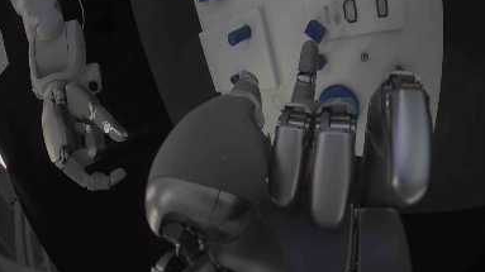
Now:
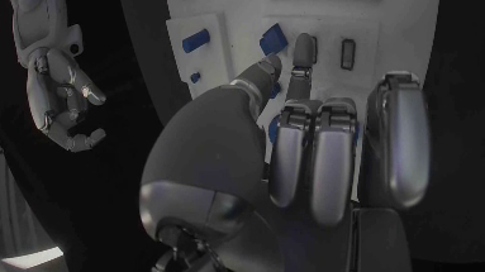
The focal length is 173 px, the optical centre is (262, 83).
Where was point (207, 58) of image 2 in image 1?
[248, 52]
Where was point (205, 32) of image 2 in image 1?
[246, 27]
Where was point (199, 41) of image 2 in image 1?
[243, 34]
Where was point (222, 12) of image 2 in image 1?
[261, 5]
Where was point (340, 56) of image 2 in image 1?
[375, 7]
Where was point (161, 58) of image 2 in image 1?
[190, 80]
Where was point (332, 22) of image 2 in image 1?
out of view
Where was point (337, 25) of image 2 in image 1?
out of view
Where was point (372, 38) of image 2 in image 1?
out of view
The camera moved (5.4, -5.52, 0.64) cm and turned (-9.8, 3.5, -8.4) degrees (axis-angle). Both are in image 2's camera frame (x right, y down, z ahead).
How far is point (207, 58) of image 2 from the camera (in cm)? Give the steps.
Match in image 1: (248, 52)
Lens distortion: too large to triangulate
Estimated depth: about 25.4 cm
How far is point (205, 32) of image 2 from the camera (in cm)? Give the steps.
Match in image 1: (246, 27)
Lens distortion: too large to triangulate
Estimated depth: about 22.6 cm
